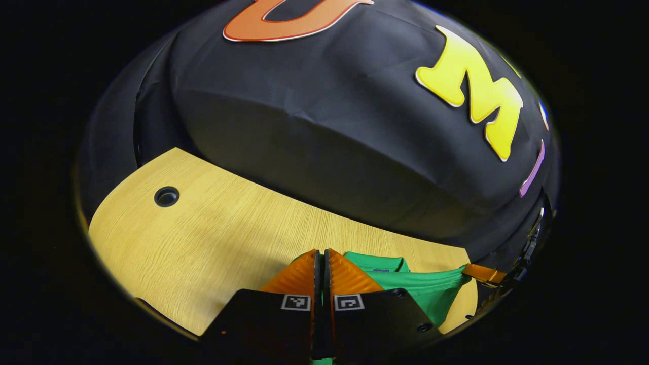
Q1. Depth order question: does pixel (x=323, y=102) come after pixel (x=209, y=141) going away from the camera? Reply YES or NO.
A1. NO.

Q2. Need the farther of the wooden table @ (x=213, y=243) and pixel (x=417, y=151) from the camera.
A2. Pixel (x=417, y=151).

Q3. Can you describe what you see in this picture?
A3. I see a gripper with orange fingers over a light wooden table with green fabric on it, and a dark cloth with colourful letters behind.

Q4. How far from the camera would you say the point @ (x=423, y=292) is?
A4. Approximately 19.5 cm.

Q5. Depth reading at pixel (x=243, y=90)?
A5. Approximately 20.5 cm.

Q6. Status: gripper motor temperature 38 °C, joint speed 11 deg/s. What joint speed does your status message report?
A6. The reported joint speed is 11 deg/s.

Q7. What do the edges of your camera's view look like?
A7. Black and rounded, with fisheye distortion.

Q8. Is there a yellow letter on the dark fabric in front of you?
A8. Yes, a yellow letter M is on the dark fabric.

